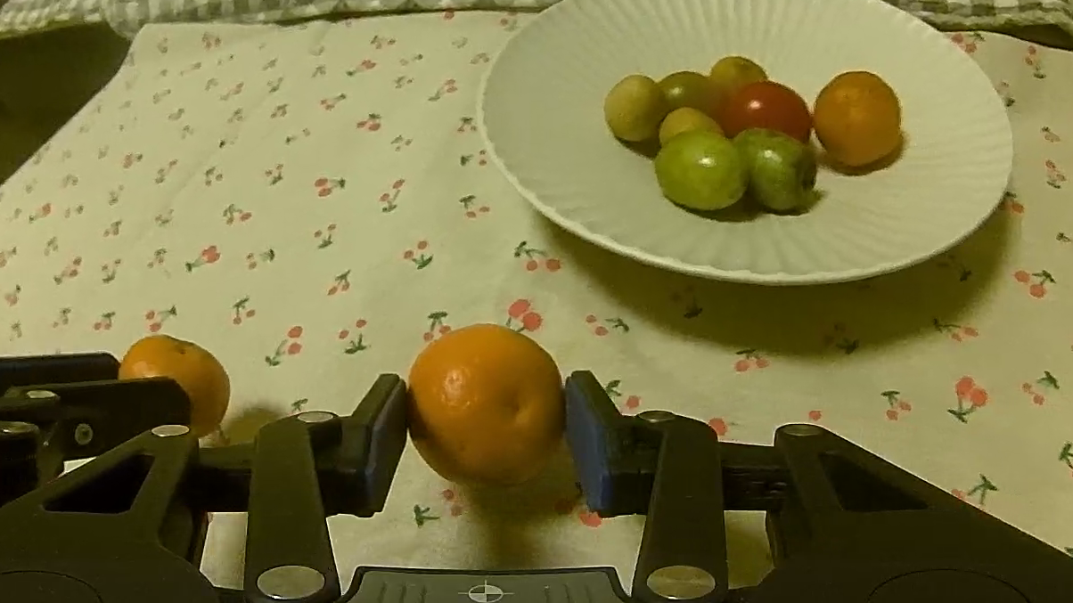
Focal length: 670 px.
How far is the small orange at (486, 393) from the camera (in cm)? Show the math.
Real size ≈ 3.4 cm
Edge pixels: (486, 324), (486, 484)
Size in the image = 484 - 324 = 160 px
Distance = focal length · real size / size in the image = 670 · 3.4 / 160 = 14.2 cm
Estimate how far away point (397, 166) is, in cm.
29.4
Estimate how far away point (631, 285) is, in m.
0.226
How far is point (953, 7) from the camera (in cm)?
28.6
